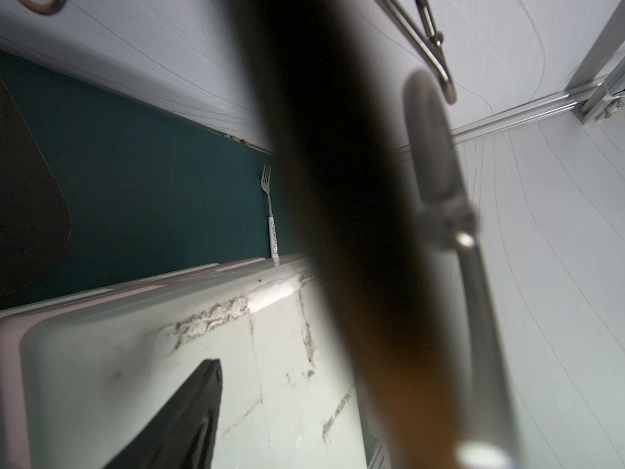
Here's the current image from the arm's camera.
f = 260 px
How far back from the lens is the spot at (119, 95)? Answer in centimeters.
31.8
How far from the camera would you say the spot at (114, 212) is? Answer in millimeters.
289
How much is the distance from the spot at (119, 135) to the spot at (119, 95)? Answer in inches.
2.1
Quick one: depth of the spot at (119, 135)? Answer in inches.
12.1
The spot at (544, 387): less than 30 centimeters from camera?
Nope.
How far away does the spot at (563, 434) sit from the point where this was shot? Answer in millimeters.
566
